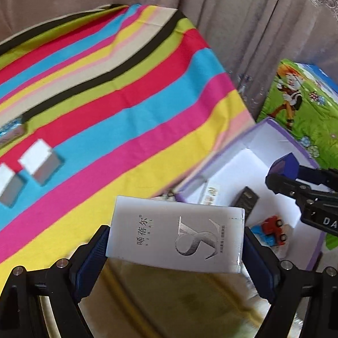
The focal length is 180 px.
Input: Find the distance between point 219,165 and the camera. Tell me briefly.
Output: Maybe 36.7 centimeters.
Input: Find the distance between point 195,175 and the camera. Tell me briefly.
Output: Maybe 23.6 centimeters.
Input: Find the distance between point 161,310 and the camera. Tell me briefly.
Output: Maybe 9.2 centimeters.
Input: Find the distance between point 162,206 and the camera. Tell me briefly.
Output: Maybe 10.5 centimeters.
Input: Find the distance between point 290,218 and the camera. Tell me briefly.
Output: Maybe 33.9 centimeters.
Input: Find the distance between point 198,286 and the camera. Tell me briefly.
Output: Maybe 10.8 centimeters.
